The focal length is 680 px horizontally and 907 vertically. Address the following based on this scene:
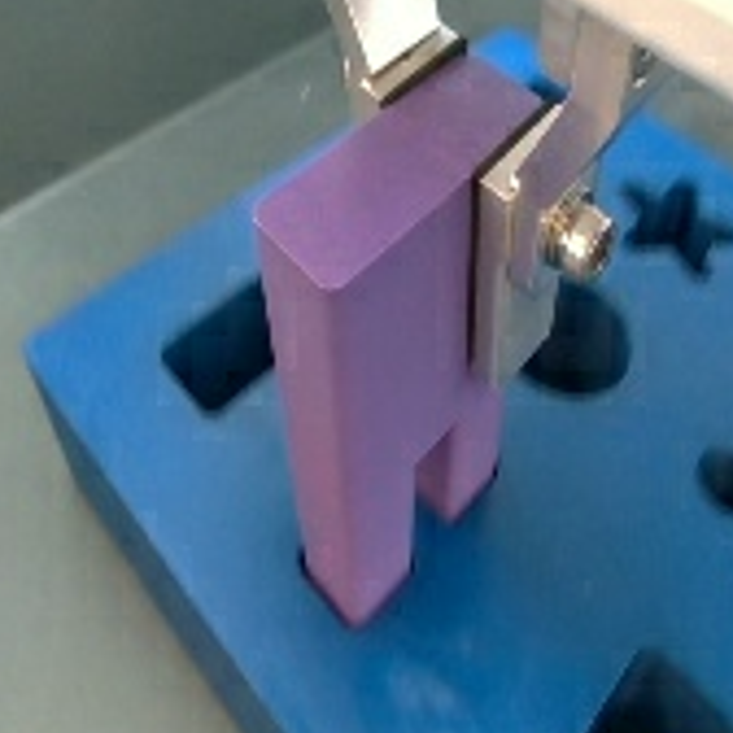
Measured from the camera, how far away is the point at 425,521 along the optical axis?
0.17 meters

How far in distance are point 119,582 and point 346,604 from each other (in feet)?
0.33

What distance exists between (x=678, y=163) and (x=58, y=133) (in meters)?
0.27

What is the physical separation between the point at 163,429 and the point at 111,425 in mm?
14

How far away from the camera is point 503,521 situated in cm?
17.3

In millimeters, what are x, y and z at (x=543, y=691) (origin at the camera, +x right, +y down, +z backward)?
(40, 55, -148)

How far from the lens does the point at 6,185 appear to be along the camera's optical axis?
32.1 centimetres

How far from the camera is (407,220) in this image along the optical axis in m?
0.12

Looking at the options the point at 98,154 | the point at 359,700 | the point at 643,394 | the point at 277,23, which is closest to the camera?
the point at 359,700

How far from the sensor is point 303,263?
11.3 centimetres

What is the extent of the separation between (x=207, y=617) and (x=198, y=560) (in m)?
0.01

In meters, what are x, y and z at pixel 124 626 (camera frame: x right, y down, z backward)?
(-0.074, 0.060, -0.212)

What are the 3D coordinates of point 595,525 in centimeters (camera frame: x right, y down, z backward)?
(6.0, 3.1, -17.2)

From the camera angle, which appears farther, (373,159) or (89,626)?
(89,626)

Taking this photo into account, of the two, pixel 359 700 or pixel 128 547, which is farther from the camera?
pixel 128 547

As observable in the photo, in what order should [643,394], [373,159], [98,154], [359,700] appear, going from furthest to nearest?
[98,154] → [643,394] → [359,700] → [373,159]

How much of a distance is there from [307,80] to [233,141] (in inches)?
2.32

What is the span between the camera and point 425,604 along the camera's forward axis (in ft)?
0.53

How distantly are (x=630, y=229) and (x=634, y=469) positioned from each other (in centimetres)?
8.5

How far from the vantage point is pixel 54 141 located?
0.33 metres

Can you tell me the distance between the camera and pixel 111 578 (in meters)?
0.22

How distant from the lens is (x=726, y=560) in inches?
6.51
